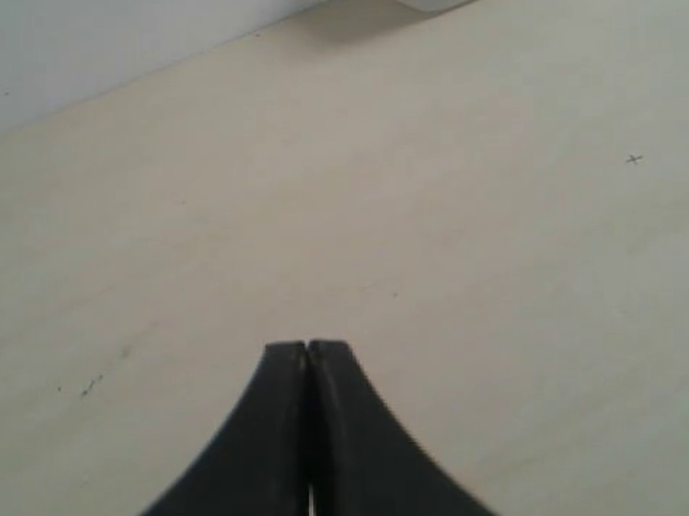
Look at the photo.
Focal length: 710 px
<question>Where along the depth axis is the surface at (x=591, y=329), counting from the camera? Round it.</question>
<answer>Approximately 33 centimeters.</answer>
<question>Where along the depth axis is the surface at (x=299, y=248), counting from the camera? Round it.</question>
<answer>Approximately 41 centimeters.</answer>
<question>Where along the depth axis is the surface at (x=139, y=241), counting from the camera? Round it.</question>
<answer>Approximately 45 centimeters.</answer>
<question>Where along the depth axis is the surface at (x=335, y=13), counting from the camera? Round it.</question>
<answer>Approximately 66 centimeters.</answer>
